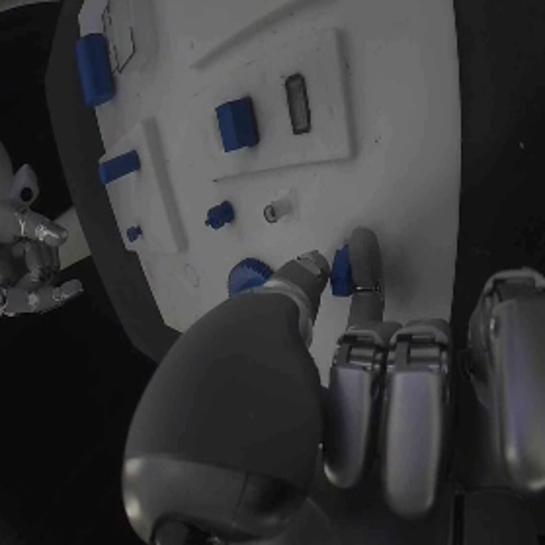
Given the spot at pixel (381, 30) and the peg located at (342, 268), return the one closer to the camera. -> The spot at pixel (381, 30)
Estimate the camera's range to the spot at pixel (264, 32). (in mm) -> 131 millimeters
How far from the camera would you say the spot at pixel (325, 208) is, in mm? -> 154 millimeters
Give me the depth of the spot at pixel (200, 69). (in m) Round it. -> 0.17 meters
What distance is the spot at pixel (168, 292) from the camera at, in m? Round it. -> 0.36 meters
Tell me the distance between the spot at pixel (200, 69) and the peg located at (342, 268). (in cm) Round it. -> 15 centimeters
